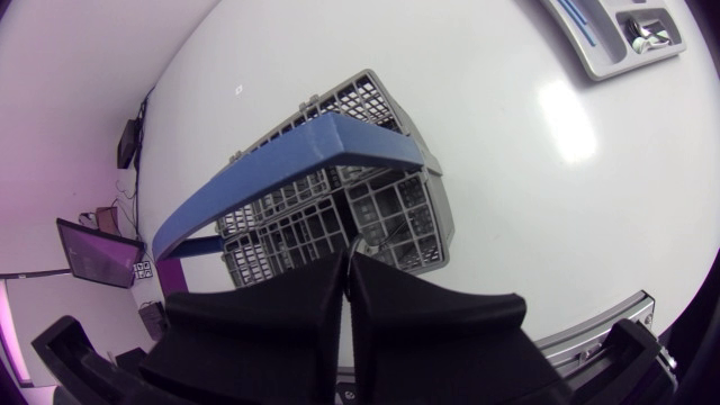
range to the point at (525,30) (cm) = 20.6
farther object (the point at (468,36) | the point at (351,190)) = point at (468,36)
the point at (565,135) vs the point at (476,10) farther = point at (476,10)
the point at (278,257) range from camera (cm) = 21.3
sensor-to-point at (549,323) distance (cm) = 19.6
